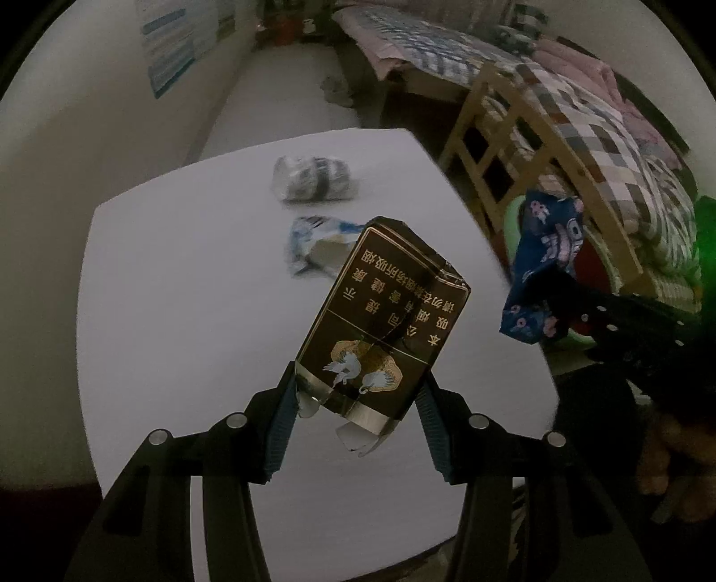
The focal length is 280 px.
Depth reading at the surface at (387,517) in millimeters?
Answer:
192 mm
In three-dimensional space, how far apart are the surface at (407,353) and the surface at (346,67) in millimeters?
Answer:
1843 mm
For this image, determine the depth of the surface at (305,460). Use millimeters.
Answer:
205 mm
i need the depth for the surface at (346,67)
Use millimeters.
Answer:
1236 mm
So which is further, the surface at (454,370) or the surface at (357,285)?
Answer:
The surface at (454,370)
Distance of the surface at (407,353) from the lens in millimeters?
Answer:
100 mm
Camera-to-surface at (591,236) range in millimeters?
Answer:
337 mm
